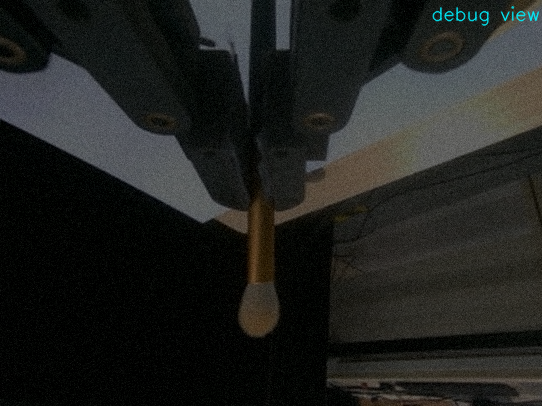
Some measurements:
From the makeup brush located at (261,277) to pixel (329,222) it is 1.560 m.
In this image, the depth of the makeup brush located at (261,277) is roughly 0.084 m.
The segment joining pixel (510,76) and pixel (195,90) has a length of 0.361 m.
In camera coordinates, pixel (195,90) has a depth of 0.075 m.
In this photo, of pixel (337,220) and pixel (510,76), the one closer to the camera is pixel (510,76).
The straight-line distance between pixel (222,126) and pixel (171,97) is 0.014 m.
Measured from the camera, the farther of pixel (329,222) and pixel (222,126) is pixel (329,222).
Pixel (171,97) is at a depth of 0.064 m.
